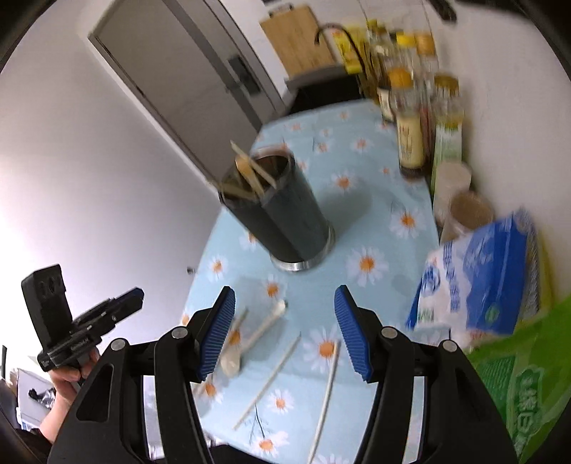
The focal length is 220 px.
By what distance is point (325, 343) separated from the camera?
10.41 inches

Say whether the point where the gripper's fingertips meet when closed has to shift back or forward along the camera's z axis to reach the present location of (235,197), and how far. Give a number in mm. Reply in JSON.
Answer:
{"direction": "forward", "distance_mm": 153}

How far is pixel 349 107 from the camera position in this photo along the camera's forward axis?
590mm

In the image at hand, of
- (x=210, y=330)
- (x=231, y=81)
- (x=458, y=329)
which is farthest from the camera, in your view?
(x=231, y=81)

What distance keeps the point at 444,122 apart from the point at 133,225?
160.4 cm

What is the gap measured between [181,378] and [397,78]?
0.36 metres

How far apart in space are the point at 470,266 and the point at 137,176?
5.565ft

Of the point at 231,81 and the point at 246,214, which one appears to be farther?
the point at 231,81

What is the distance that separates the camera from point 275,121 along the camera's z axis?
746 mm

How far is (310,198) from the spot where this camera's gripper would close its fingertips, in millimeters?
181

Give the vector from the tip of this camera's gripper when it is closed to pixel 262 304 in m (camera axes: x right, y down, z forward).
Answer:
(-0.035, 0.074, 0.213)

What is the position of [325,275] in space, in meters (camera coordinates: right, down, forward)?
(0.063, 0.059, 0.323)

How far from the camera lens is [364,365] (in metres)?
0.07

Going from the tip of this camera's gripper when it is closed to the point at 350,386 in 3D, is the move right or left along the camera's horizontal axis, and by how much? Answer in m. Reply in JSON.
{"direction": "right", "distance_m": 0.083}

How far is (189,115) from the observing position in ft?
4.14

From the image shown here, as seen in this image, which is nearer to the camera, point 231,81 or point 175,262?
point 231,81

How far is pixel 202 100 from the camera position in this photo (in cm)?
115.2

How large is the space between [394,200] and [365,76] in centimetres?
75.5

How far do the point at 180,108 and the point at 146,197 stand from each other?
67.1cm

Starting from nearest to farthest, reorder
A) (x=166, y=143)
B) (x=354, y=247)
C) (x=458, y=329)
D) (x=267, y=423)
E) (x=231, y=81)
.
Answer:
(x=458, y=329), (x=267, y=423), (x=354, y=247), (x=231, y=81), (x=166, y=143)

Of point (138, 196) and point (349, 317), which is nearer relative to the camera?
point (349, 317)

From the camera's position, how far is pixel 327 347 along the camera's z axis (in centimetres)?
26.0

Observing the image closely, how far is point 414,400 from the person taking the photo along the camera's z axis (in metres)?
0.17

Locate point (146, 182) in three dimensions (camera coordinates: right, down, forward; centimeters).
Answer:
(-98.3, -39.0, 132.0)

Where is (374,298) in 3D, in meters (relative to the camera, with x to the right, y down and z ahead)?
(0.123, 0.083, 0.269)

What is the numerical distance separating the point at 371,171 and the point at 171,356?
1.416ft

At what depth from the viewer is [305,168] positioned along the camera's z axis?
492mm
